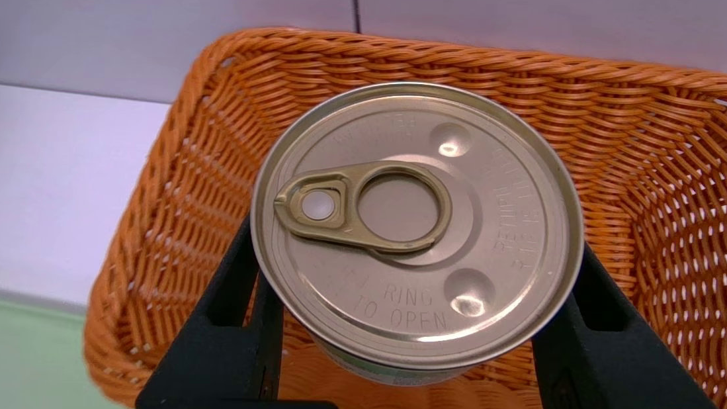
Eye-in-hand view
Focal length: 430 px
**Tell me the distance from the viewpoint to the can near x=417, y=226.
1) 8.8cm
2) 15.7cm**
1

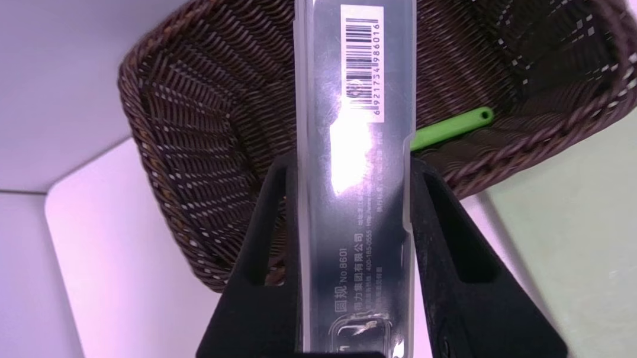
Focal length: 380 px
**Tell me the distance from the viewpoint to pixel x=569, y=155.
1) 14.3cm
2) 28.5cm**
2

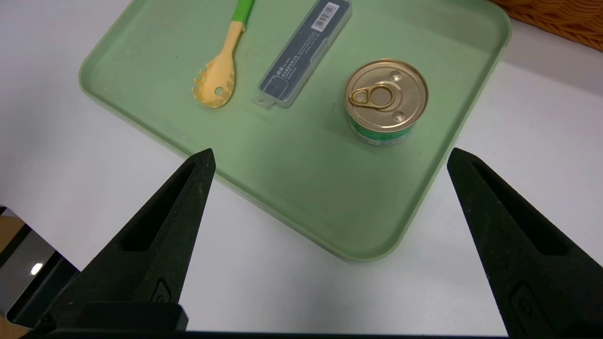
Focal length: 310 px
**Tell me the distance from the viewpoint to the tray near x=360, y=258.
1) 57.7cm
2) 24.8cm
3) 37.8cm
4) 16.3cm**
2

